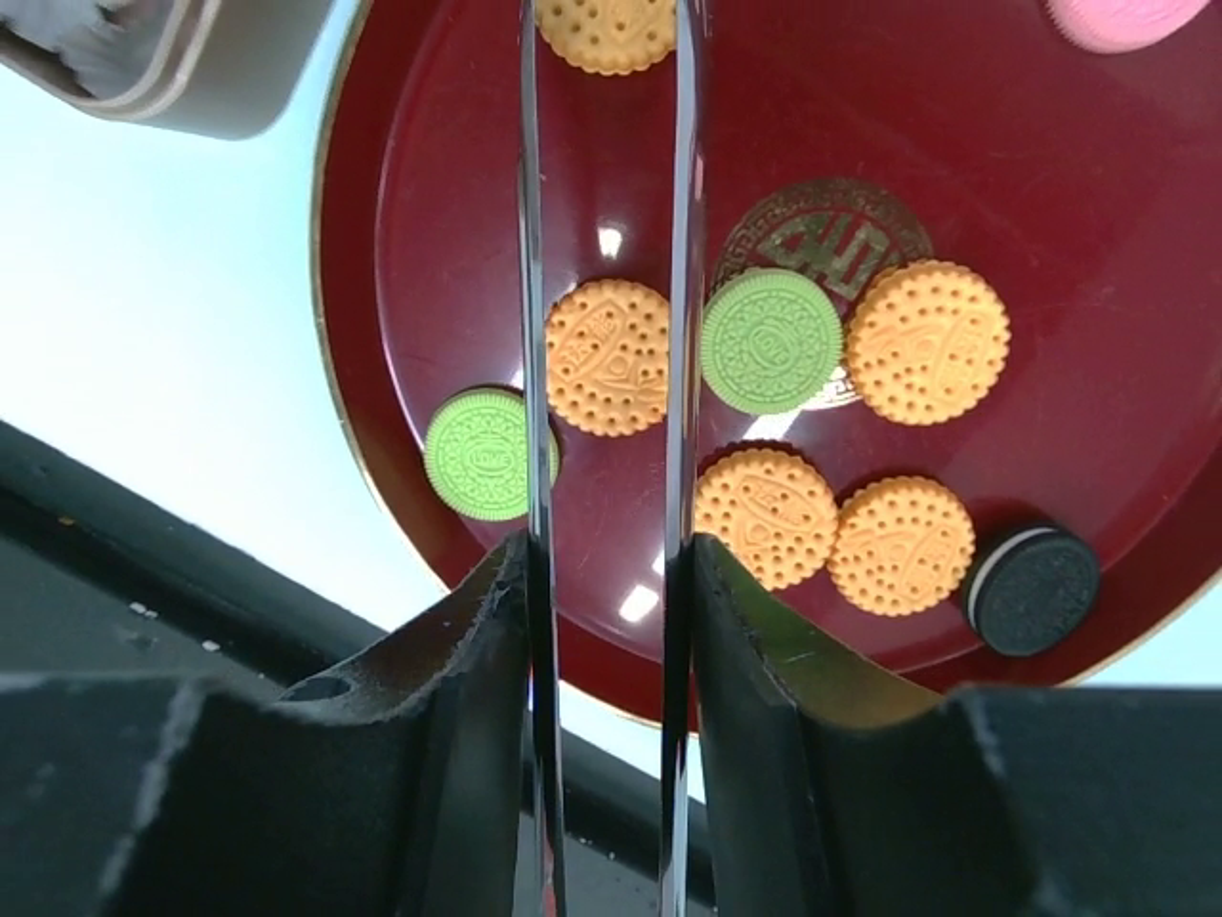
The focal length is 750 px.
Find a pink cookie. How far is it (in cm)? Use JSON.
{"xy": [1104, 27], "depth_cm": 20.2}
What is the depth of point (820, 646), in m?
0.088
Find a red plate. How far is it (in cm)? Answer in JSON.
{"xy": [884, 132], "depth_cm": 21.7}
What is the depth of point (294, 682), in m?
0.284
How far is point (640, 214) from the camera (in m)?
0.226
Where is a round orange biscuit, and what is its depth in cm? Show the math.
Location: (760, 497)
Edges: (714, 464), (825, 557)
Apparent size = √((825 − 714)² + (557 − 464)²) = 145 px
True size ≈ 4.7 cm
Depth = focal length × true size / apparent size = 750 × 4.7 / 145 = 24.3 cm
